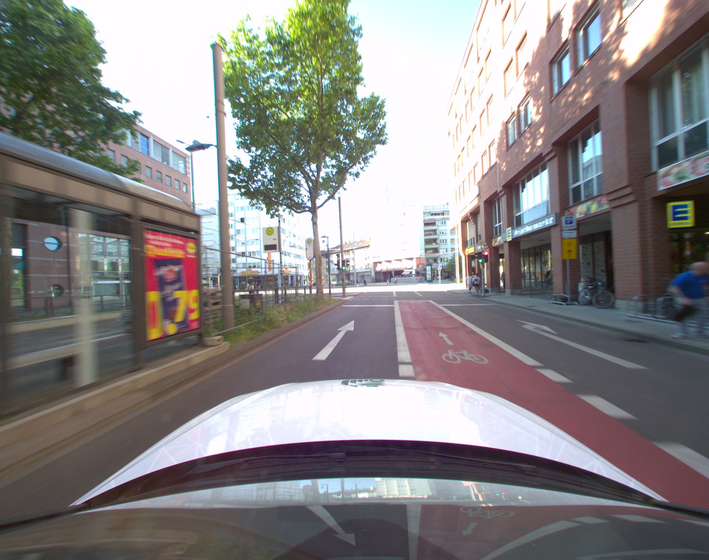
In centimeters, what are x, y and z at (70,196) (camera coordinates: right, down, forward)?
(-338, -95, 310)

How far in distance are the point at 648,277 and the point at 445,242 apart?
240ft

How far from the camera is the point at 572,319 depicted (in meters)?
8.74

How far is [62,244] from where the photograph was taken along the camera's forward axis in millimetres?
23246

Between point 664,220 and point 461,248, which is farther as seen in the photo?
point 461,248

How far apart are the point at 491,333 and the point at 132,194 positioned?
8073 millimetres

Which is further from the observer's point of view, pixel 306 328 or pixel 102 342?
pixel 306 328

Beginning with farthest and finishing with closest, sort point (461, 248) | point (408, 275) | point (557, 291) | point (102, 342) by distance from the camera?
1. point (408, 275)
2. point (461, 248)
3. point (557, 291)
4. point (102, 342)

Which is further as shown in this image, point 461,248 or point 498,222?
point 461,248

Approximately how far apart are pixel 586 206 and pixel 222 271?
45.5 ft

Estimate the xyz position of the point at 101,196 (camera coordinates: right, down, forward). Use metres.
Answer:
(-3.35, -1.05, 3.44)

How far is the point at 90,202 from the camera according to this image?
3.30 meters

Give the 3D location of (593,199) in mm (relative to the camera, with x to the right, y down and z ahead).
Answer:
(9437, -3156, 10708)

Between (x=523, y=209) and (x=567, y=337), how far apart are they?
13.2 meters

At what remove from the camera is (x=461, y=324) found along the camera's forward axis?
862cm

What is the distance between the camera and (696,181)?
7088mm

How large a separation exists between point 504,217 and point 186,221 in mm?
19406

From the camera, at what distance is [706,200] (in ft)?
27.1

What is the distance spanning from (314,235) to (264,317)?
10.5m

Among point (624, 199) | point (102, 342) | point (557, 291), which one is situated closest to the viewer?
point (102, 342)

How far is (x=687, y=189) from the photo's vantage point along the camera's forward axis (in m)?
7.66

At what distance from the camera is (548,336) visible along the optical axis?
21.6 feet

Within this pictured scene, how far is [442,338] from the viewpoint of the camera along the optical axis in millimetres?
6727
